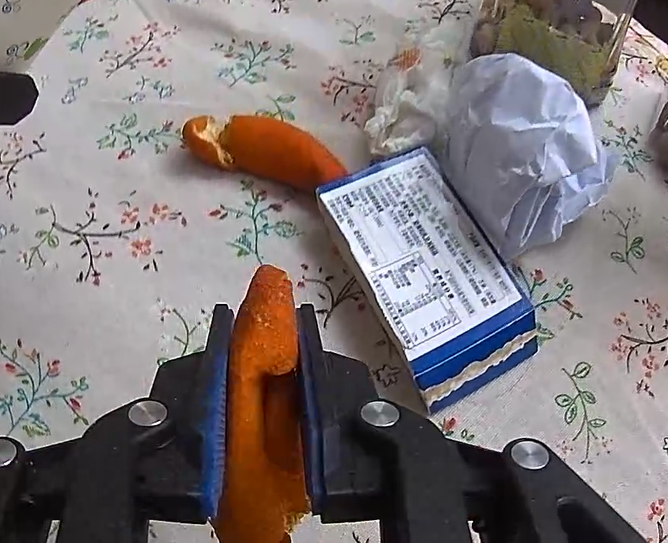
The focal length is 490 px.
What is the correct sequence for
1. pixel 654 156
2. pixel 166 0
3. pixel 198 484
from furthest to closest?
pixel 166 0 → pixel 654 156 → pixel 198 484

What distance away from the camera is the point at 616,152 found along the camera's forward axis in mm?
246

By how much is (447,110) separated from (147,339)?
0.168m

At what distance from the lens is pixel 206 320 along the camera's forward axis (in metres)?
0.200

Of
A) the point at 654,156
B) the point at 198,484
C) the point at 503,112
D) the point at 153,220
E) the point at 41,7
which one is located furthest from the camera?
the point at 654,156

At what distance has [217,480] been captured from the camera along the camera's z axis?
70mm

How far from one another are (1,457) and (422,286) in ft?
0.521

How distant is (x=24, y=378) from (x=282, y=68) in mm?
214

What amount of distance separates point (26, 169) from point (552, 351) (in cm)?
28.2

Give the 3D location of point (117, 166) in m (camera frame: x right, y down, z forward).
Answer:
(-0.111, -0.053, 0.231)

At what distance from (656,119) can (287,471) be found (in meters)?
0.309

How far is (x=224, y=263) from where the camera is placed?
0.692 feet

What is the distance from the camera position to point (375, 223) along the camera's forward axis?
203 millimetres

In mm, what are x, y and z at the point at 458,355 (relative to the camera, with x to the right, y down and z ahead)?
(48, 33, 181)

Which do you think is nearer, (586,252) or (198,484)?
(198,484)

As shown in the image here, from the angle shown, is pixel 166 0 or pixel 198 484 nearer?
pixel 198 484

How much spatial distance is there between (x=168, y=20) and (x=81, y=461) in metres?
0.310

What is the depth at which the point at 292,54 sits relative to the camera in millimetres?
267

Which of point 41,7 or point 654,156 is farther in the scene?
point 654,156

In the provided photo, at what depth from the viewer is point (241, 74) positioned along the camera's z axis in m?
0.263

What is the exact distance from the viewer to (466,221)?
20.4cm

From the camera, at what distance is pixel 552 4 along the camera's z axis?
21.5 cm

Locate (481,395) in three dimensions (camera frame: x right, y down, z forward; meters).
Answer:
(0.061, 0.052, 0.191)
